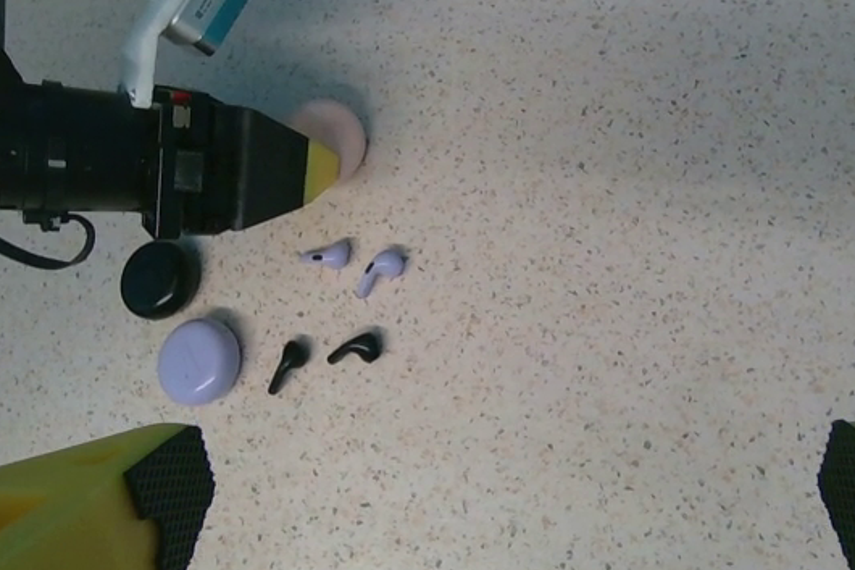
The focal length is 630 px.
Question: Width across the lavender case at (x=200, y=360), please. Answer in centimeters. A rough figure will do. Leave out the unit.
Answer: 5

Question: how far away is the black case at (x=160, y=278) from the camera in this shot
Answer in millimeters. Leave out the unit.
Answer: 375

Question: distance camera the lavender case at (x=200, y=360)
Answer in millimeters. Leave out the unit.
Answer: 354

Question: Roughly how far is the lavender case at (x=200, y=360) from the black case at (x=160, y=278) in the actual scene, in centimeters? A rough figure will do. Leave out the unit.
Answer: 6

